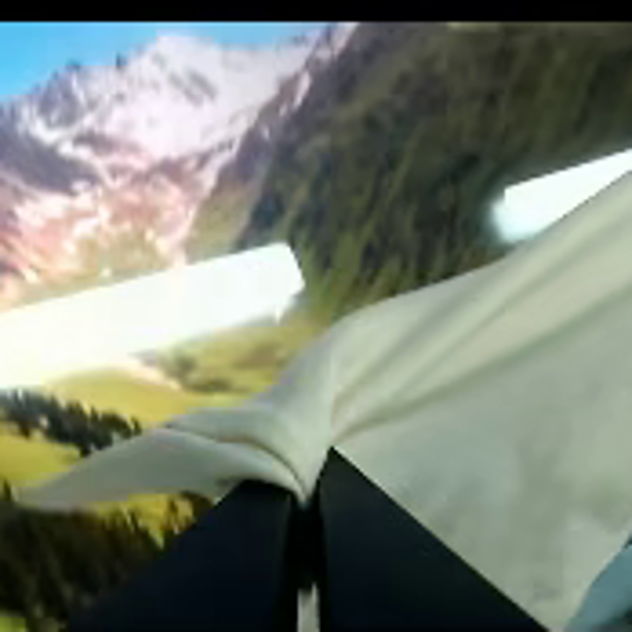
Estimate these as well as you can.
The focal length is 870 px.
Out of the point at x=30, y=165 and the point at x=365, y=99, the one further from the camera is the point at x=365, y=99.
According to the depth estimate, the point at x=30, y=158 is 547 mm from the camera.
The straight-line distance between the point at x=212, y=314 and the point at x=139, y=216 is 79 mm.
